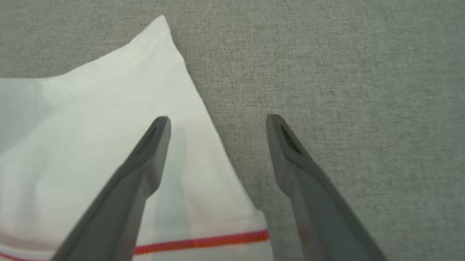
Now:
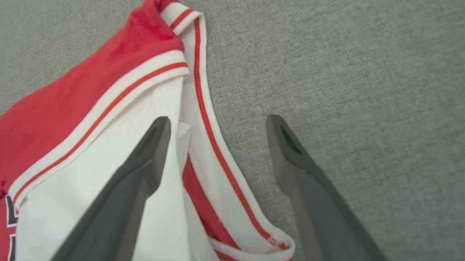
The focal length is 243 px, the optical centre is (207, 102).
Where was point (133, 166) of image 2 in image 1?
on the gripper
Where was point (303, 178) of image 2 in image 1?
on the gripper
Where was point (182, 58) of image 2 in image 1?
moved
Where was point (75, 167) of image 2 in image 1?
out of view
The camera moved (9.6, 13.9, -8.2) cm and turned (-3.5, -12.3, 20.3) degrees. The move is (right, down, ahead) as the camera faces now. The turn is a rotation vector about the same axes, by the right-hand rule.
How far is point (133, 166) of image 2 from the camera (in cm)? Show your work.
In image 1: it moves with the camera, so can't triangulate
Depth ≈ 7.8 cm
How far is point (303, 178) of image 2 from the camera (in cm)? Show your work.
In image 1: it moves with the camera, so can't triangulate
Depth ≈ 7.5 cm
